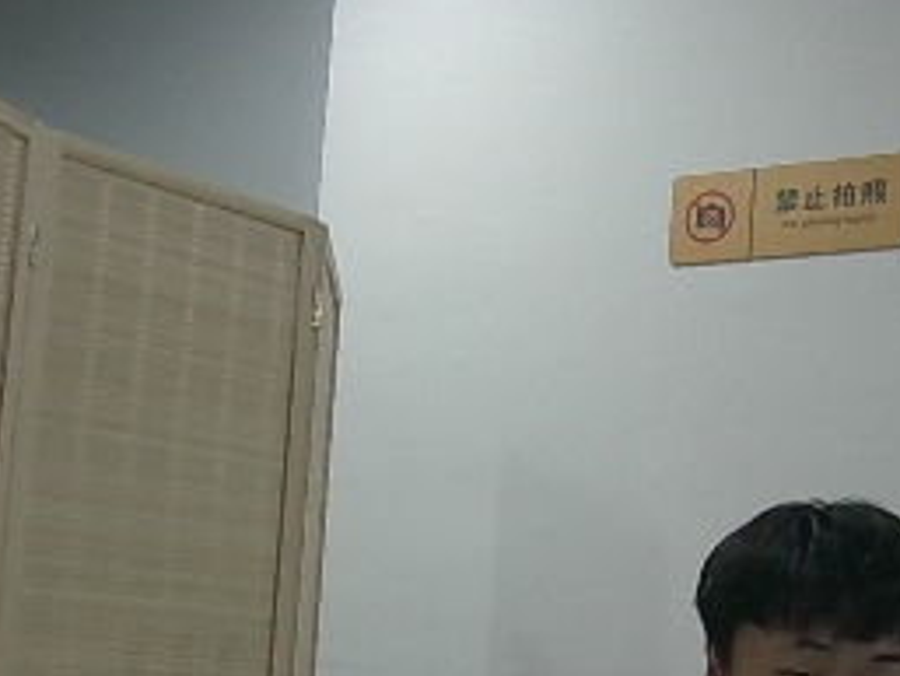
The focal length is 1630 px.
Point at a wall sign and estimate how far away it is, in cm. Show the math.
Pixel: (835, 208)
Endpoints: (787, 167), (796, 254)
Apparent size = √((796 − 787)² + (254 − 167)²) = 87 px
True size ≈ 14.2 cm
Depth = focal length × true size ÷ apparent size = 1630 × 14.2 ÷ 87 = 266.0 cm
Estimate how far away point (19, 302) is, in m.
1.705
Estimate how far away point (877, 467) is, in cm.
242.8
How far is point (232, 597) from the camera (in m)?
1.915
